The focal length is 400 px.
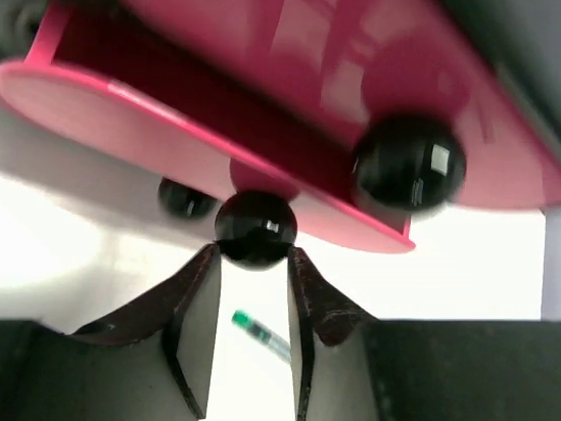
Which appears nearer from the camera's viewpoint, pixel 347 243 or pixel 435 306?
pixel 347 243

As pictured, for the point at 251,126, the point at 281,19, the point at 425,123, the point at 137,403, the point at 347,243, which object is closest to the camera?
the point at 137,403

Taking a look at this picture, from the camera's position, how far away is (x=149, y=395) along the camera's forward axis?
0.063 m

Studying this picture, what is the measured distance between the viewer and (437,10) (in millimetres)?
76

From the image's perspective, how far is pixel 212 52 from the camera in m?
0.099

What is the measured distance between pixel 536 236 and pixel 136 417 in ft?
2.567

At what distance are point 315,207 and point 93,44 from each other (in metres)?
0.096

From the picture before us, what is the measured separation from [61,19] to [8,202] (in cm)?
11.1

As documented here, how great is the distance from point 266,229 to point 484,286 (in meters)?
0.479

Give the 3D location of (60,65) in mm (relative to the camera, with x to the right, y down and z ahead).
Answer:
(-54, -36, 97)

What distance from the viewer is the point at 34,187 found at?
18.1 cm

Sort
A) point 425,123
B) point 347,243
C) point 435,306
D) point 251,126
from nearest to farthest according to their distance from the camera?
point 425,123 → point 251,126 → point 347,243 → point 435,306

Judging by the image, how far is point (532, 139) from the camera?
0.111m

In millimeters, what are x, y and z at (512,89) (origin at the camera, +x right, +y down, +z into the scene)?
(54, -28, 93)

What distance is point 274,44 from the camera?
92 mm

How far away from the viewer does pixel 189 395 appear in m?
0.091

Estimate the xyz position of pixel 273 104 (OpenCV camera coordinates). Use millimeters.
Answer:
(-2, -32, 121)

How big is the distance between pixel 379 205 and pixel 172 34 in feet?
0.234

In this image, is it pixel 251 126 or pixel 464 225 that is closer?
pixel 251 126

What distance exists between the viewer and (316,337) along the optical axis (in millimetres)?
68

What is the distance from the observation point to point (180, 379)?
82 mm

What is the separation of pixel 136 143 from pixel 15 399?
110 mm

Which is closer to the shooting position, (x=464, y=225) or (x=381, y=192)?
(x=381, y=192)
